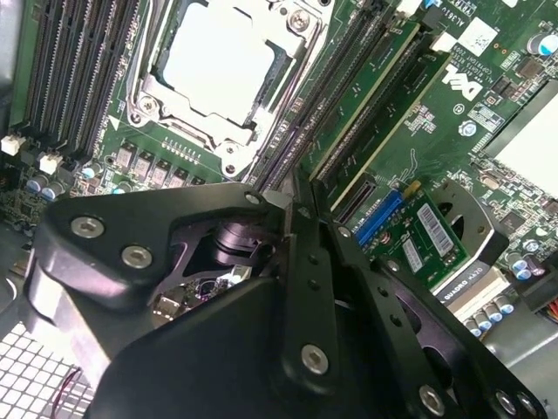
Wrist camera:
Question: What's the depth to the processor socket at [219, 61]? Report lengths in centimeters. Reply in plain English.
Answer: The processor socket at [219, 61] sits 15.8 centimeters from the camera.

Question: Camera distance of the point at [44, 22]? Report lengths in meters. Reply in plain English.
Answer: The depth of the point at [44, 22] is 0.159 meters.

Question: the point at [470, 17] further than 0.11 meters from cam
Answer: Yes

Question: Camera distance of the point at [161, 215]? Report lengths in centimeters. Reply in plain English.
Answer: The range from the camera to the point at [161, 215] is 8.9 centimeters.

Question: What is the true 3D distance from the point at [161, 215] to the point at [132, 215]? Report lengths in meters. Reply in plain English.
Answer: The segment joining the point at [161, 215] and the point at [132, 215] has a length of 0.007 meters.

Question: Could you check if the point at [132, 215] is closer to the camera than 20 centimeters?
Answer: Yes

